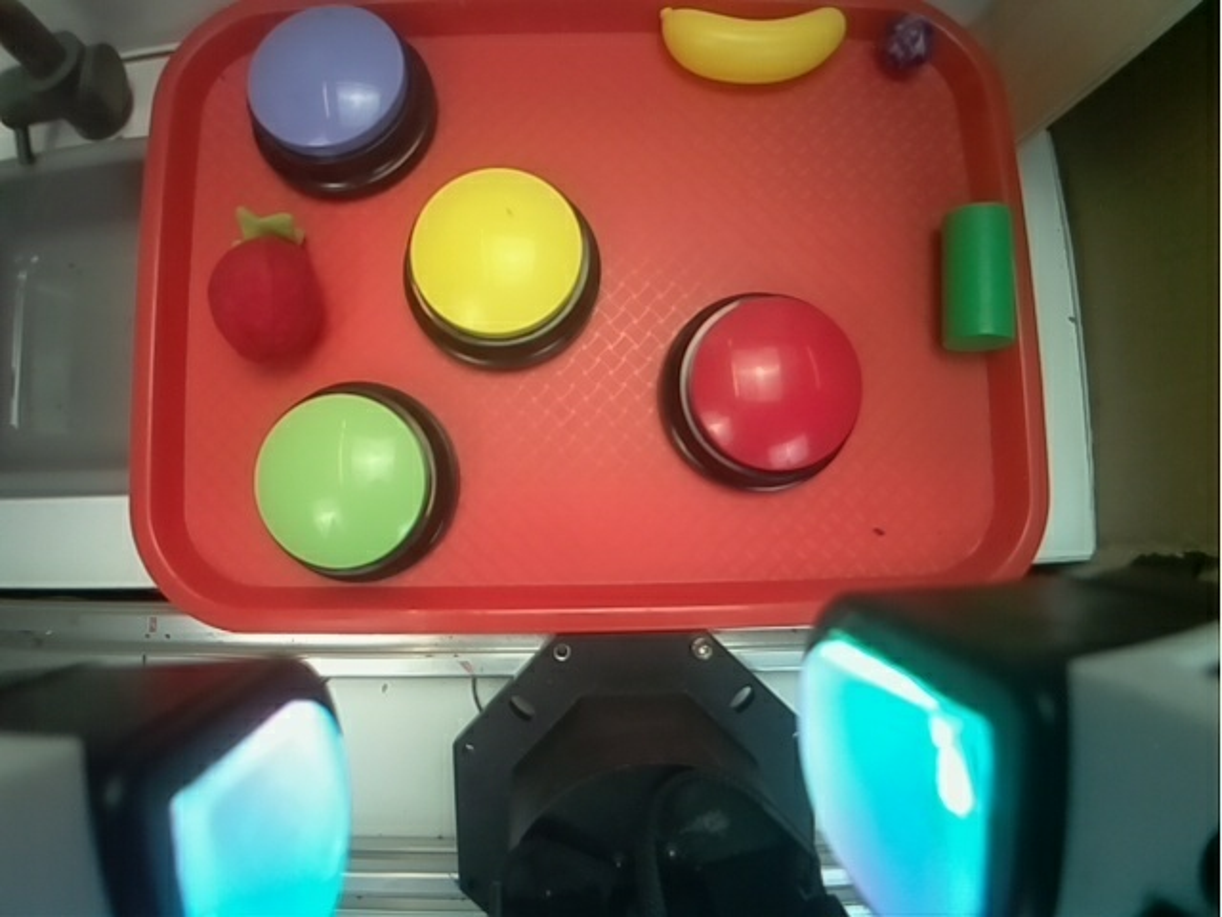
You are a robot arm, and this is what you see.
Operator: i wonder if the yellow button at (x=499, y=247) is wider than 3.4 centimeters
Format: JSON
Robot: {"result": true}
Operator: So how far away from us is the yellow button at (x=499, y=247) in this picture, in cm? Format: JSON
Robot: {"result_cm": 24.9}
Operator: What's the spatial distance between the tray at (x=812, y=186) and the yellow button at (x=499, y=247), in cm? Format: JSON
Robot: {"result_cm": 15.6}
Operator: Checking: how far is the tray at (x=812, y=186) from my camera right now, in cm? Format: JSON
Robot: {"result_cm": 29.3}
